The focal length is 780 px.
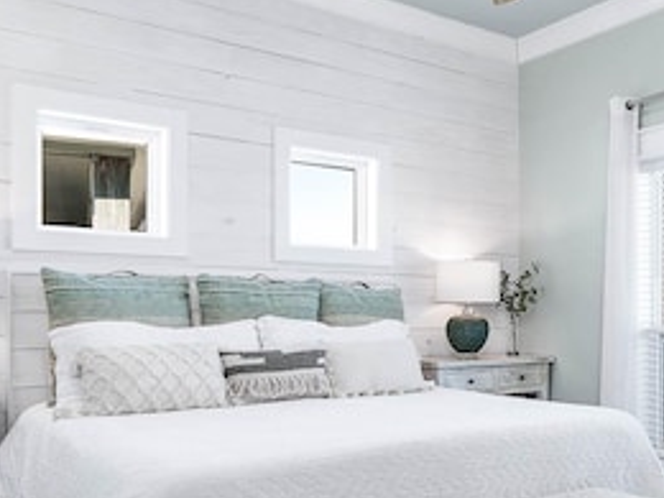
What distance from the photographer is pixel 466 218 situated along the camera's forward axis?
504 cm

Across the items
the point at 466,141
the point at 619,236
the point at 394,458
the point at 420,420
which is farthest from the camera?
the point at 466,141

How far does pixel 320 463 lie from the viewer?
7.12 ft

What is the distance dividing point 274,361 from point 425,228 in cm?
177

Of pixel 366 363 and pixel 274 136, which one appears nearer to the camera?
pixel 366 363

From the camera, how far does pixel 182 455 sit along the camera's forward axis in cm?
222

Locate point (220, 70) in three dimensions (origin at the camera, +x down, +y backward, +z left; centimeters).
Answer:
(-90, -438, 52)

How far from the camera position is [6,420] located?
3.78 m

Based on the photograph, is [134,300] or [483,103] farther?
[483,103]

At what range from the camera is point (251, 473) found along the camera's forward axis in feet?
6.80

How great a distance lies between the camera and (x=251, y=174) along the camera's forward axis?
4.41 m

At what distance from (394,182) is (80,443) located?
8.76ft

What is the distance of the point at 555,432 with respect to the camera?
2.59m

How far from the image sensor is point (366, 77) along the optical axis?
478cm

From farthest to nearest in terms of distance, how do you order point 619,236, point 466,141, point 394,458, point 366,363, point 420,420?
point 466,141, point 619,236, point 366,363, point 420,420, point 394,458

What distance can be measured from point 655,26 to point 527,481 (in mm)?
2980

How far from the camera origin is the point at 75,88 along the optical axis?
13.3 ft

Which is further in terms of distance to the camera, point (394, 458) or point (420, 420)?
point (420, 420)

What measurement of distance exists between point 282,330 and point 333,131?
4.44ft

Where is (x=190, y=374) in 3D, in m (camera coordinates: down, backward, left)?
(0.50, -3.23, 0.53)

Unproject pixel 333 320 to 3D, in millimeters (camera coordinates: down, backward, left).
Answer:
(387, -4230, -28)

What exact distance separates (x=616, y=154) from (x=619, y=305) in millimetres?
877

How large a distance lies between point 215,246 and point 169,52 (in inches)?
38.2
